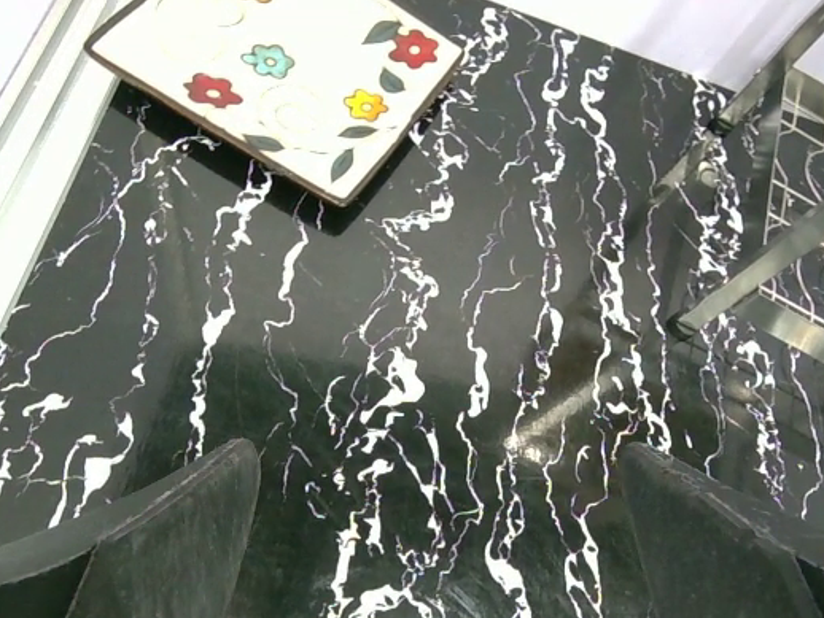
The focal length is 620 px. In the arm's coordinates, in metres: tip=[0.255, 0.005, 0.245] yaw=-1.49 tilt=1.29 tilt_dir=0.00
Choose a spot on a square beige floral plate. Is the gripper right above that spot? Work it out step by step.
Square beige floral plate: pixel (314, 75)
Where the gripper would land: (329, 563)
Error right in the picture ≈ -0.046 m
Error up in the picture ≈ 0.361 m
Picture right, in the arm's axes = (cos(yaw), sin(yaw)) = (cos(-1.49), sin(-1.49)) = (0.081, -0.997)
Picture up, in the arm's axes = (-sin(yaw), cos(yaw)) = (0.997, 0.081)
Move = error right × picture right + error up × picture up = -0.046 × (0.081, -0.997) + 0.361 × (0.997, 0.081) = (0.356, 0.075) m
Target = tip + move = (0.255, 0.005) + (0.356, 0.075) = (0.611, 0.080) m
Length of the move = √(0.356² + 0.075²) = 0.364 m
Lined up (within 0.02 m)? 0.364 ≥ 0.02, so no
